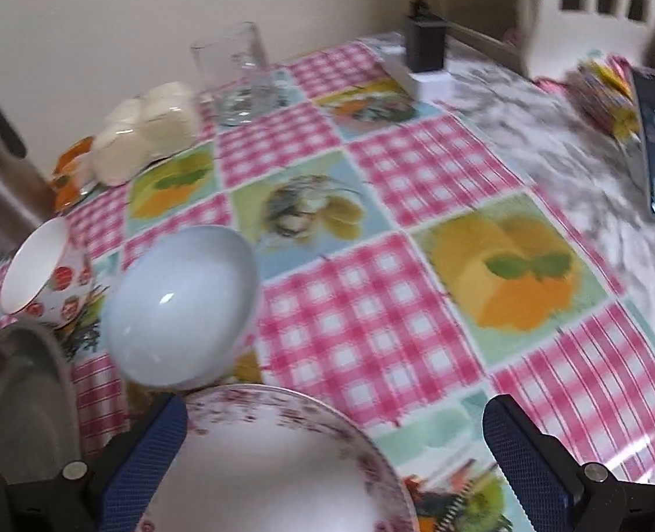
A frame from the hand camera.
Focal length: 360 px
**Question:** If I'm looking through this camera, how far away is point (373, 157) (cm)? Tell me briefly.
**Answer:** I'd estimate 31.6 centimetres.

**Question:** If I'm looking through this camera, how far away is point (143, 25) (cm)? Tell me briefly.
**Answer:** I'd estimate 40.4 centimetres.

**Question:** If I'm looking through this camera, how far away is point (629, 211) (cm)? Tell me briefly.
**Answer:** I'd estimate 23.1 centimetres.

